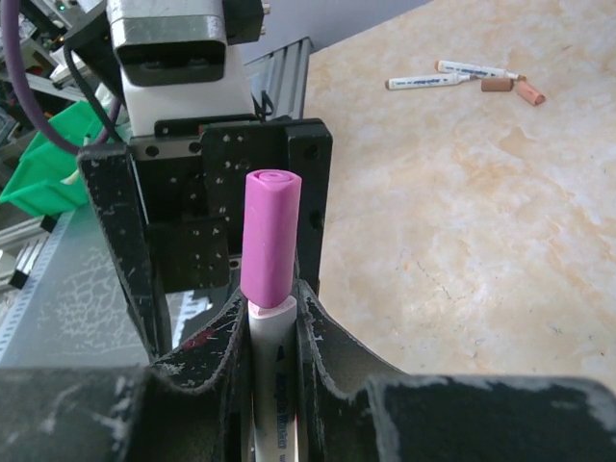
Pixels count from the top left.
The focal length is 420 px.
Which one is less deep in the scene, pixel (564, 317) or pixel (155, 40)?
pixel (155, 40)
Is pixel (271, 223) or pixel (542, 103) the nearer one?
pixel (271, 223)
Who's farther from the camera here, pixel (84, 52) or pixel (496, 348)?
pixel (496, 348)
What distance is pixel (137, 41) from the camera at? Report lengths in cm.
14.6
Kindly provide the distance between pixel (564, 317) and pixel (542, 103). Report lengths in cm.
22.6
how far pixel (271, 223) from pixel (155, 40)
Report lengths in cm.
9.8
